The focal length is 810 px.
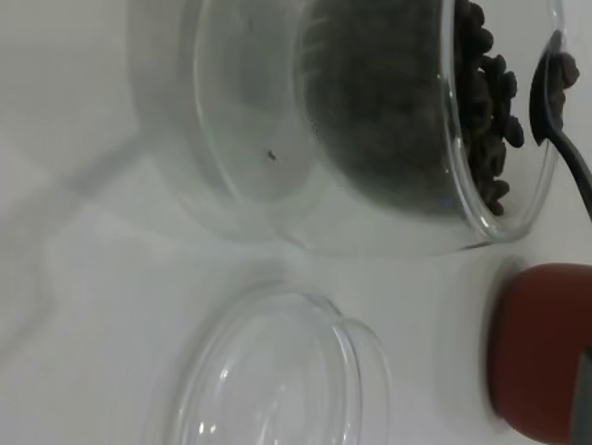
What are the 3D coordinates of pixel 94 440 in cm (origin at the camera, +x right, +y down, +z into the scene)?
(-4.7, 5.1, 19.6)

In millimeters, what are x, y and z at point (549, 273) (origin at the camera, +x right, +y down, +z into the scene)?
(127, 26, 398)

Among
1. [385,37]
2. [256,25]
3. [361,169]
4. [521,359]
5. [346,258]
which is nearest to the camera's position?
[385,37]

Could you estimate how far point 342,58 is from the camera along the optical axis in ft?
0.60

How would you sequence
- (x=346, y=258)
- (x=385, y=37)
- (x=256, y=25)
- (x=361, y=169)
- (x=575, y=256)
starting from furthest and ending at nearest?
(x=575, y=256) > (x=346, y=258) > (x=256, y=25) > (x=361, y=169) > (x=385, y=37)

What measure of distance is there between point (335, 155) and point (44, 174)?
6.7 centimetres

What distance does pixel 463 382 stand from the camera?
376 mm

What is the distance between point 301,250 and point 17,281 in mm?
103

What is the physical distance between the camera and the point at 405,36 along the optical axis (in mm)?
169

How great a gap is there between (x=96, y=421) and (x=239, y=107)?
0.09 m

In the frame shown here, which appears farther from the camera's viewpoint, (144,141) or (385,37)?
(144,141)

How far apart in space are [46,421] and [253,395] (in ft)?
0.24

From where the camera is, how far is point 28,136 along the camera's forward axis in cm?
17.7

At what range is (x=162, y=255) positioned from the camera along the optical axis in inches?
8.31

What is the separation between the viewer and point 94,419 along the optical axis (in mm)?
196

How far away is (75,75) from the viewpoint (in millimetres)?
186

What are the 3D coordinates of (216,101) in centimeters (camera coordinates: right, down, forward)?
(-2.1, -3.3, 22.2)

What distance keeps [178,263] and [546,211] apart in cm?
31.0

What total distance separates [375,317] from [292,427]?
0.06 meters

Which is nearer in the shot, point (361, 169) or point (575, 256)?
point (361, 169)

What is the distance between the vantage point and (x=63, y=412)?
0.19 m

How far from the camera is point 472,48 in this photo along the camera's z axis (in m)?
0.23

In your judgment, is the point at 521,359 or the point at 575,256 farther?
the point at 575,256
